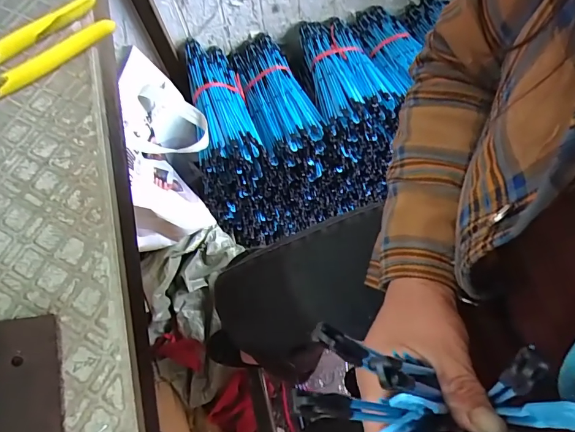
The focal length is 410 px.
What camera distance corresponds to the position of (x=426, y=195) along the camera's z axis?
290 mm

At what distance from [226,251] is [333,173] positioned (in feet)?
0.902

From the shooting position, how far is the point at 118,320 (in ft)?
0.792

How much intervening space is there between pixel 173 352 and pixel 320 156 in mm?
515

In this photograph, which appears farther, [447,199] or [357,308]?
[357,308]

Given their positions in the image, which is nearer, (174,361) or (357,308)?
(357,308)

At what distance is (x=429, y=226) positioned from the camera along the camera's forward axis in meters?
0.280

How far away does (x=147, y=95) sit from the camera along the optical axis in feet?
2.122

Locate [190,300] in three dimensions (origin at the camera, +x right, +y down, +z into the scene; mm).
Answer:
(-212, 185, 892)

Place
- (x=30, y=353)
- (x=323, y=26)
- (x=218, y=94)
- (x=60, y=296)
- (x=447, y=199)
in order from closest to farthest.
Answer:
1. (x=30, y=353)
2. (x=60, y=296)
3. (x=447, y=199)
4. (x=218, y=94)
5. (x=323, y=26)

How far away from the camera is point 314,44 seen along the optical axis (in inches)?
31.03

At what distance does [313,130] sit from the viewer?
2.359 ft

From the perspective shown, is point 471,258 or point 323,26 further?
point 323,26

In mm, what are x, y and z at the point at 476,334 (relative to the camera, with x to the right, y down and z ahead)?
(120, 75, 258)

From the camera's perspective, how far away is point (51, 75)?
12.49 inches

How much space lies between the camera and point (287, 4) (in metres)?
0.809

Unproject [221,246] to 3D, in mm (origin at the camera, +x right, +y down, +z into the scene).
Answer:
(-140, 66, 863)

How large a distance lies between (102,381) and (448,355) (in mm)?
193

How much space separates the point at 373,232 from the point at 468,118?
0.532ft

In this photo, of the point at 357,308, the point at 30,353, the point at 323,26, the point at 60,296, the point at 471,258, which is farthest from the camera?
the point at 323,26

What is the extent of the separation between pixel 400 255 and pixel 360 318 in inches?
6.37

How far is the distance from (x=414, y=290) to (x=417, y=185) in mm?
80

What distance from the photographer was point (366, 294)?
0.406 meters
